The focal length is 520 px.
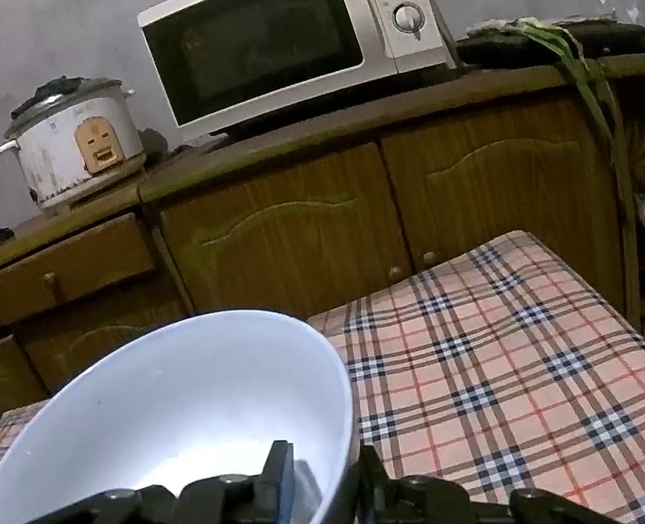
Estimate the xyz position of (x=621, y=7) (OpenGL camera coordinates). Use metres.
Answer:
(0.633, 0.570, -0.898)

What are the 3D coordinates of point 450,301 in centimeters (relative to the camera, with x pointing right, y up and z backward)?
(16.6, -4.9, -66.6)

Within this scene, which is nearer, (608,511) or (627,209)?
(608,511)

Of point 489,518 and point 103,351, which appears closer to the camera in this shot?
point 489,518

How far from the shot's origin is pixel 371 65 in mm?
805

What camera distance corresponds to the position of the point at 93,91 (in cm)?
95.9

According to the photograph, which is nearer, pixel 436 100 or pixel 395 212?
pixel 436 100

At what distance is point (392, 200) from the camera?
0.81 meters

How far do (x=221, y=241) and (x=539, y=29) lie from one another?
61.7 cm

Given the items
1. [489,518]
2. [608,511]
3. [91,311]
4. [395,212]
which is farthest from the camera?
[91,311]

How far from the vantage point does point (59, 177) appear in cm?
95.6

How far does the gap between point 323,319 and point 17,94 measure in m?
1.11

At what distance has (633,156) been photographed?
88.3 cm

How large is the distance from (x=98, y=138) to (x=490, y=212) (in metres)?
0.75

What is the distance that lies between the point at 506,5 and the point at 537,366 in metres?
1.00

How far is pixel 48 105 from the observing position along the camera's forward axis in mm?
917

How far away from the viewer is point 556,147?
2.499 feet

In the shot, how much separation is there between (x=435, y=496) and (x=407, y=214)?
745 millimetres

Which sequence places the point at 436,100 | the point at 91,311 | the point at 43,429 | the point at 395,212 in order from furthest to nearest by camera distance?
the point at 91,311 → the point at 395,212 → the point at 436,100 → the point at 43,429

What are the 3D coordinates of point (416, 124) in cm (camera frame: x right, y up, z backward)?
(14.1, 21.0, -76.5)

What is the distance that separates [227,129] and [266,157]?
5.01 inches

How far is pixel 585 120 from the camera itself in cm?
74.2

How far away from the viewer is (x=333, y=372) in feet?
0.43
